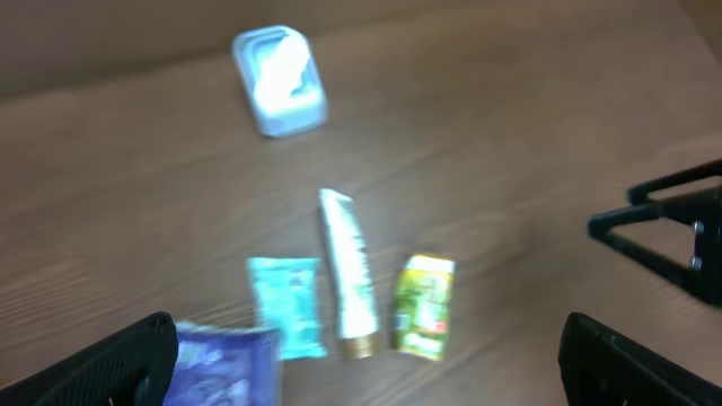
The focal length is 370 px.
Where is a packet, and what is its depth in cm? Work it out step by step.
Pixel: (282, 276)
Edge pixels: (282, 259), (291, 358)
Size in pixels = sqrt((291 - 282)^2 + (358 - 259)^2) = 99 px
Physical size: about 12.2 cm
Depth = focal length * physical size / size in pixels = 370 * 12.2 / 99 = 45.6 cm
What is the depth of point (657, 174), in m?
0.619
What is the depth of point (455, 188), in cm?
56.5
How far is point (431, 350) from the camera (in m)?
0.457
